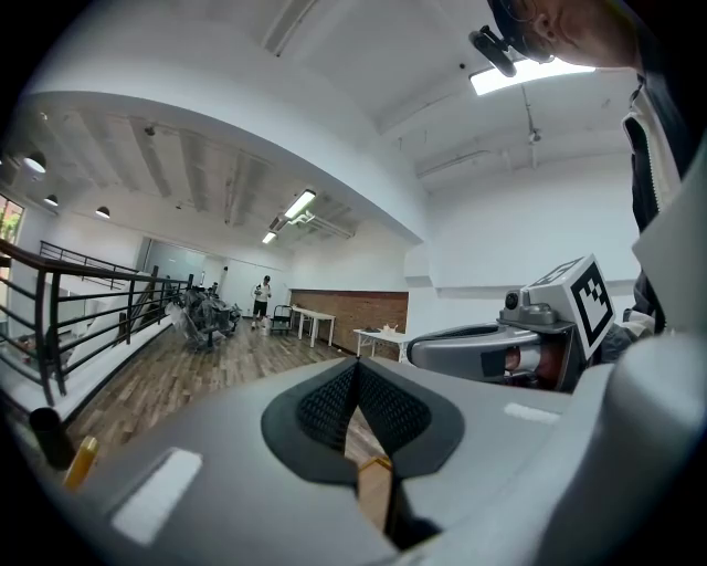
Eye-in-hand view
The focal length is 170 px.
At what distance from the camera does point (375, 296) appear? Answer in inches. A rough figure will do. about 128 in
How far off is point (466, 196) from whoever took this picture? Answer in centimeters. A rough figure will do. about 205 cm
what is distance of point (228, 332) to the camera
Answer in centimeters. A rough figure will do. about 301 cm
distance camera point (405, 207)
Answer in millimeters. about 2001 mm
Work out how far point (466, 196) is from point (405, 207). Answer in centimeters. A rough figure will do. about 104 cm
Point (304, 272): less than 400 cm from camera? no
